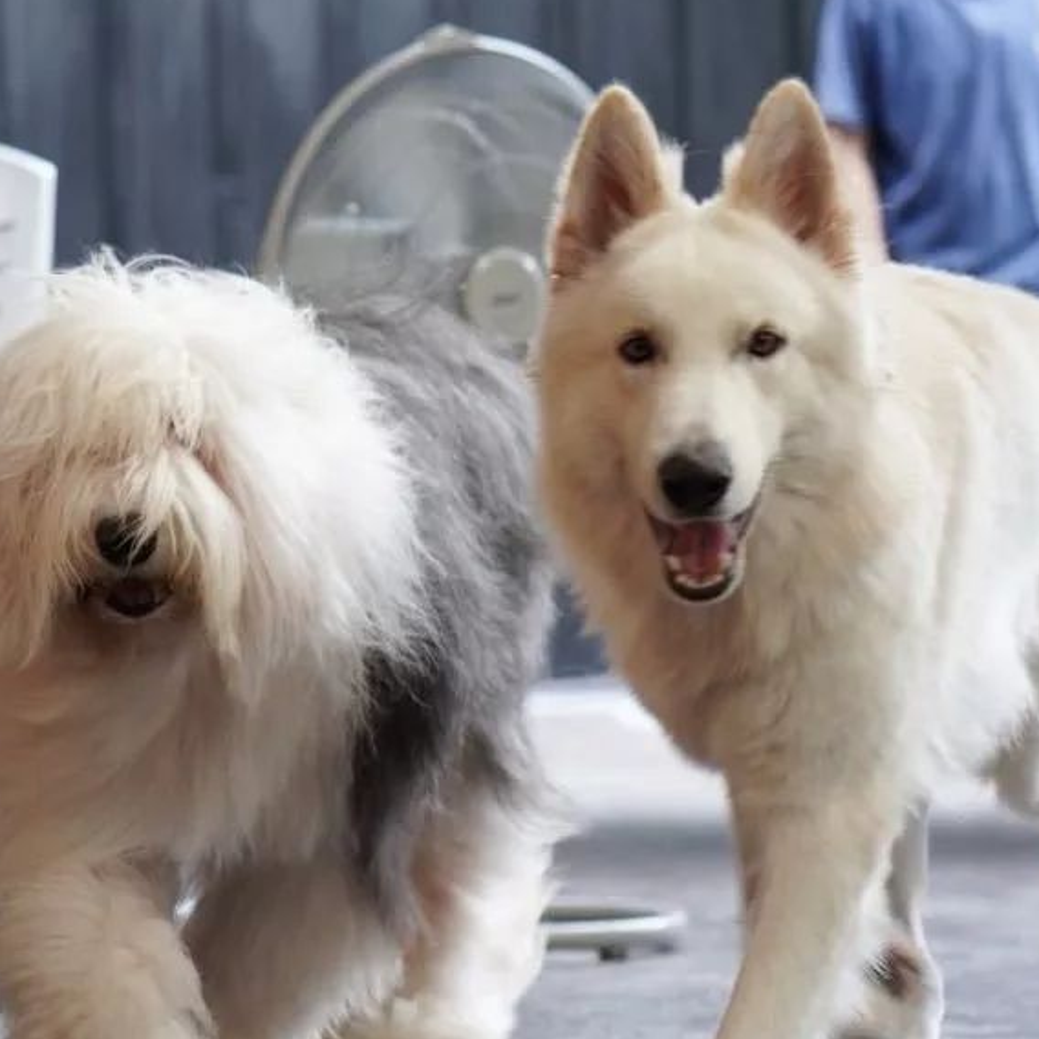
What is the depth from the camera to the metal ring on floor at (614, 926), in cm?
567.6
